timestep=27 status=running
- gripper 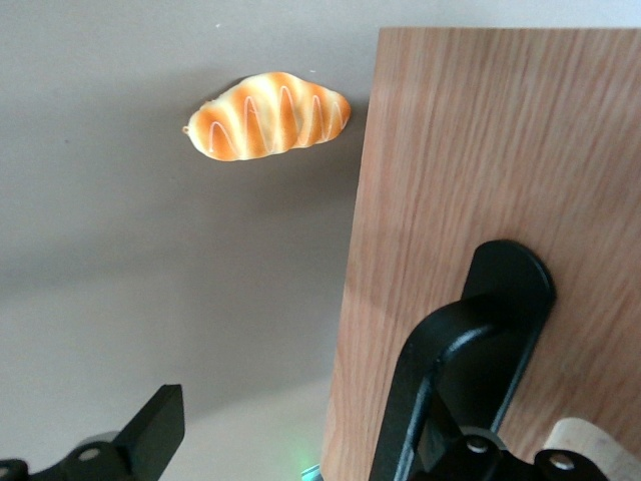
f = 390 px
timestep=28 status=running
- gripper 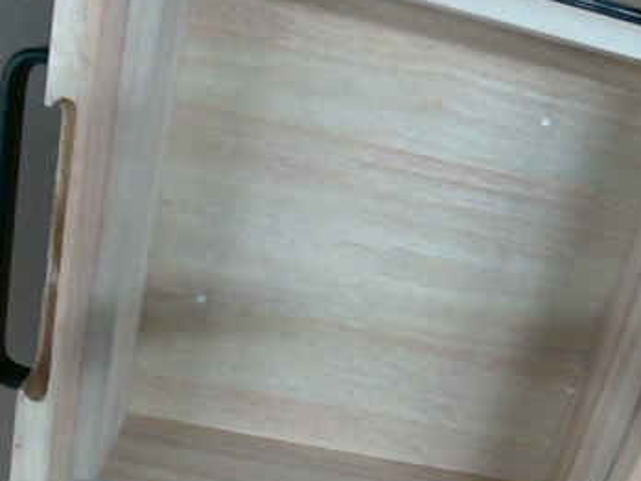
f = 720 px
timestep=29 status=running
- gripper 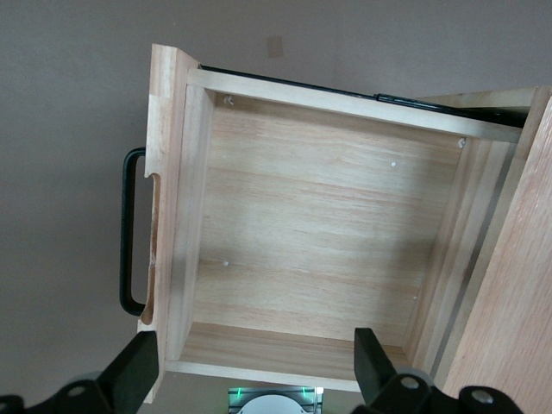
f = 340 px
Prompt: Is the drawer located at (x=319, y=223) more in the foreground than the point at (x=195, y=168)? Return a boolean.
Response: false

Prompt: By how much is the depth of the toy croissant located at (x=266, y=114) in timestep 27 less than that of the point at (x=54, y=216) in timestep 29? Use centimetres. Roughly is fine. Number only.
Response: 29

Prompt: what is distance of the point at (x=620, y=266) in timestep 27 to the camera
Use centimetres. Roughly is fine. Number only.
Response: 10

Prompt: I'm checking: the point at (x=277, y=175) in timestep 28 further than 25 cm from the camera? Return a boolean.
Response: true

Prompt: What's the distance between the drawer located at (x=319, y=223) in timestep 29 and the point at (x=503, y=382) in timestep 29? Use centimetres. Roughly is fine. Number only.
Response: 22

